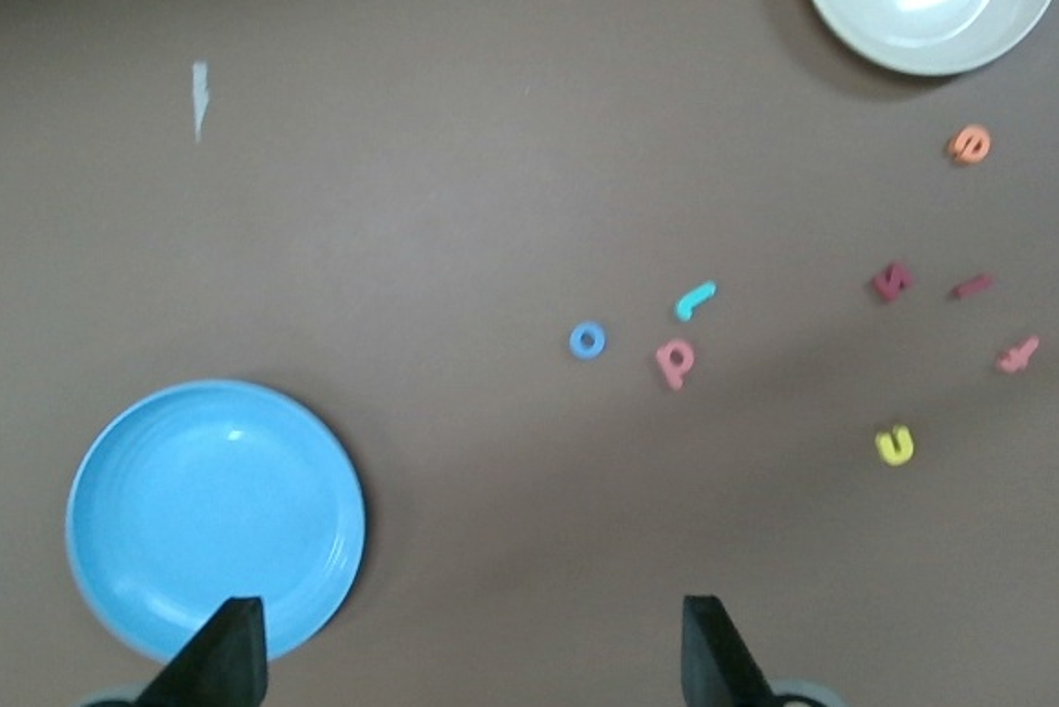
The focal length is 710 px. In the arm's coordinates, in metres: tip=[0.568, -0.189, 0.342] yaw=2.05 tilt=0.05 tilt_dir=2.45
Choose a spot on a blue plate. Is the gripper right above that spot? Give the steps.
Blue plate: at (216, 492)
Going straight down, the gripper lands at: (482, 399)
Gap right in the image ≈ -0.188 m
Gap up in the image ≈ -0.060 m
Image right, in the arm's axes = (cos(yaw), sin(yaw)) = (cos(2.05), sin(2.05)) = (-0.461, 0.887)
Image up, in the arm's axes = (-sin(yaw), cos(yaw)) = (-0.887, -0.461)
Move = gap right × image right + gap up × image up = -0.188 × (-0.461, 0.887) + (-0.060) × (-0.887, -0.461) = (0.140, -0.139) m
New position = tip + move = (0.568, -0.189) + (0.140, -0.139) = (0.708, -0.328) m
Distance to move = √(0.140² + (-0.139)²) = 0.197 m
Lined up (within 0.02 m)? 0.197 ≥ 0.02, so no
